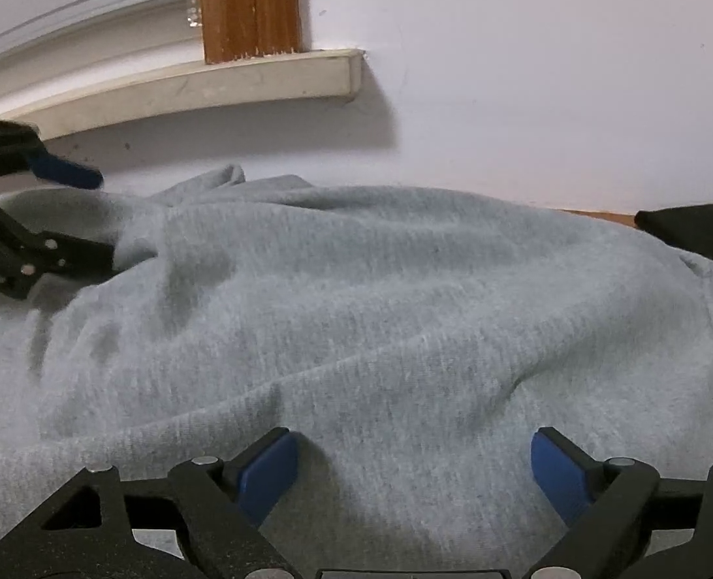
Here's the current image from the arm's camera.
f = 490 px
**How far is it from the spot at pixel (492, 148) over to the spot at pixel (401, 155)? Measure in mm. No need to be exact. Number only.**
63

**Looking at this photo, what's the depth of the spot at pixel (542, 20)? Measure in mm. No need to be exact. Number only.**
276

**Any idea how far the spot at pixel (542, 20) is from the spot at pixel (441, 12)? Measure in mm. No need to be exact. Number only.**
69

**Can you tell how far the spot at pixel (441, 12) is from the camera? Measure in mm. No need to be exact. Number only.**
280

